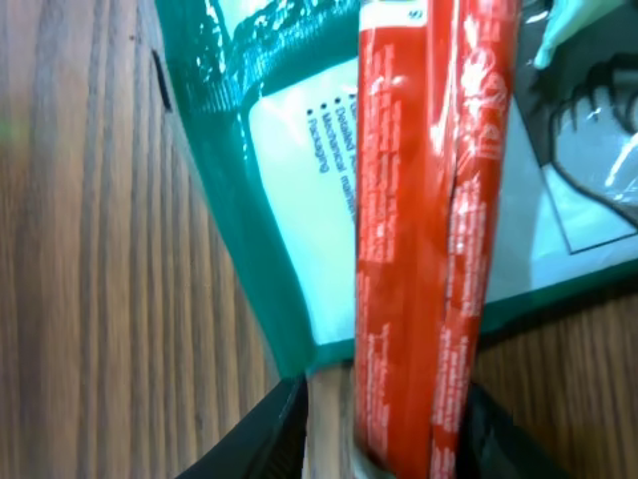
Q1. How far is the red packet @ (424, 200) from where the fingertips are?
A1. It measures 4.7 cm.

